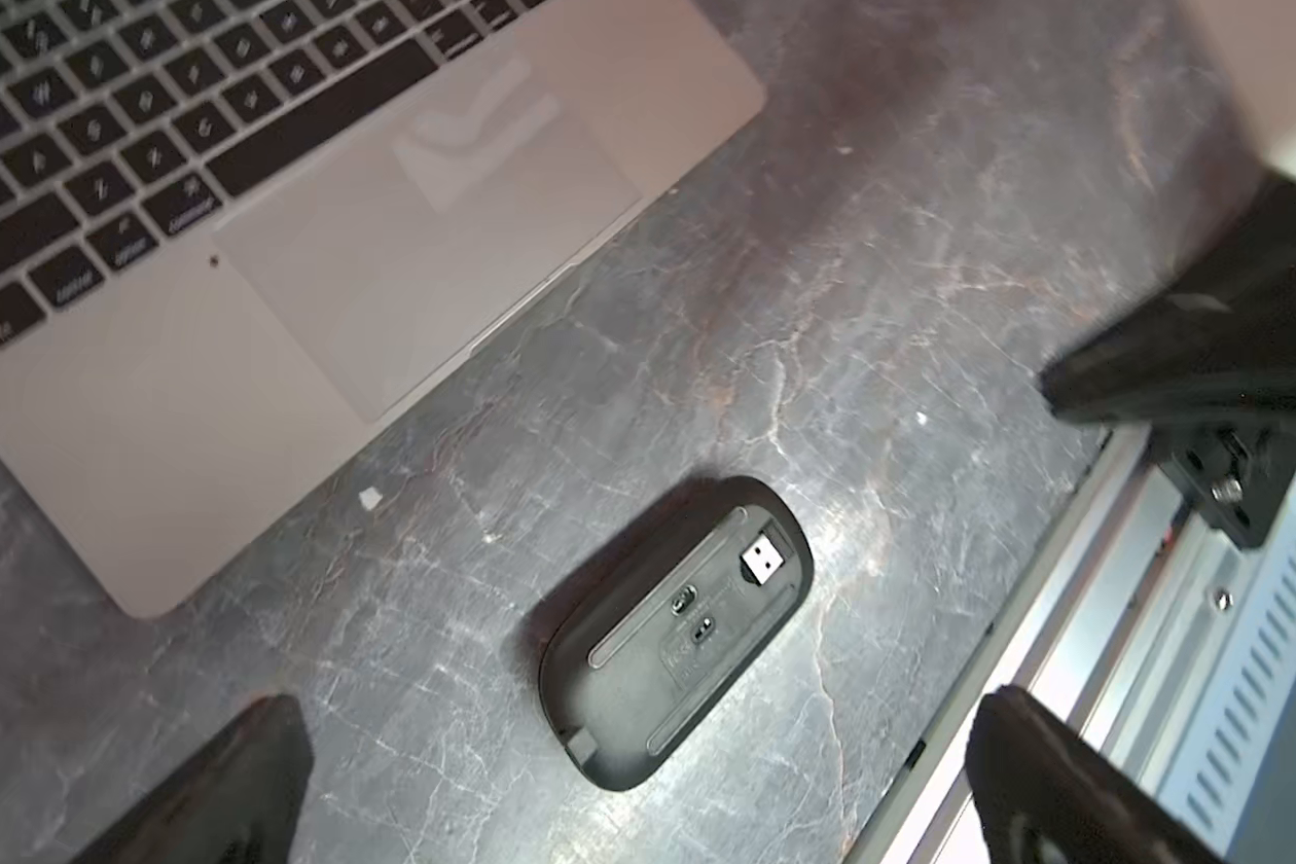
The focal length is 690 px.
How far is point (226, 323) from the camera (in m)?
0.237
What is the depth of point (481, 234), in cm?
26.9
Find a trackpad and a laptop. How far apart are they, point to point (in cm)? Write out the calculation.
Trackpad: pixel (402, 245), depth ≈ 26.0 cm
Laptop: pixel (189, 39), depth ≈ 25.6 cm
Difference in the image plane ≈ 10.5 cm
Depth difference = 26.0 − 25.6 = 0.4 cm
Straight-line distance = √(difference in the image plane² + depth difference²) = √(10.5² + 0.4²) = 10.5 cm
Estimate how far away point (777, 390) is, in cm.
29.9
